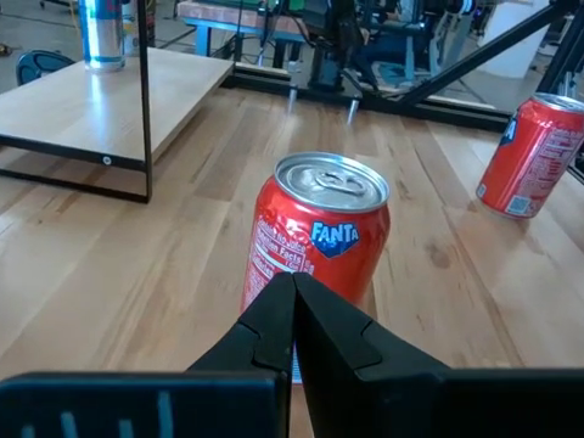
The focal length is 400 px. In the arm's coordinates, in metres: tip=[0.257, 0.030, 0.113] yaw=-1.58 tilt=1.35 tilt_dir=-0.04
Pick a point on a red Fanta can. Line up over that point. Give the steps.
Red Fanta can: at (319, 237)
Spot straight below the gripper: below the image
Gap right in the image ≈ 0.018 m
Gap up in the image ≈ 0.054 m
Image right, in the arm's axes = (cos(yaw), sin(yaw)) = (cos(-1.58), sin(-1.58)) = (-0.009, -1.000)
Image up, in the arm's axes = (-sin(yaw), cos(yaw)) = (1.000, -0.009)
Move = gap right × image right + gap up × image up = 0.018 × (-0.009, -1.000) + 0.054 × (1.000, -0.009) = (0.054, -0.018) m
Target = tip + move = (0.257, 0.030) + (0.054, -0.018) = (0.311, 0.012) m
Distance to move = √(0.054² + (-0.018)²) = 0.057 m
Lined up before moving (within 0.02 m)? 0.057 ≥ 0.02, so no
